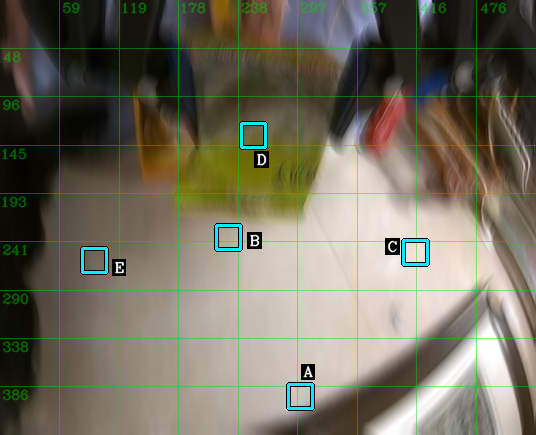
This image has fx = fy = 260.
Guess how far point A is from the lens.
28.6 cm.
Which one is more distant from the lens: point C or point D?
Point C.
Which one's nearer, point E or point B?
Point E.
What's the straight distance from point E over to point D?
33.1 cm.
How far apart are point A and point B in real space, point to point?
26.3 cm.
